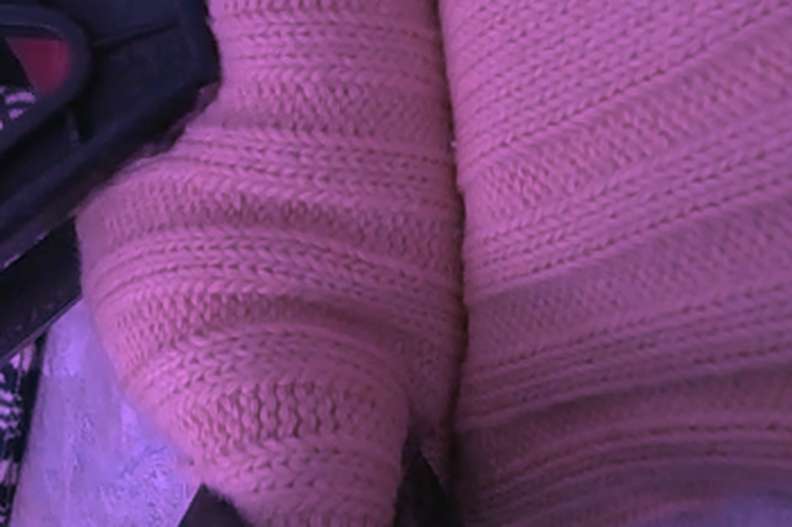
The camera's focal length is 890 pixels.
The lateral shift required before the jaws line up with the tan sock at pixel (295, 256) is 0.003 metres left.
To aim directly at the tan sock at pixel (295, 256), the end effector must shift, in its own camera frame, up.
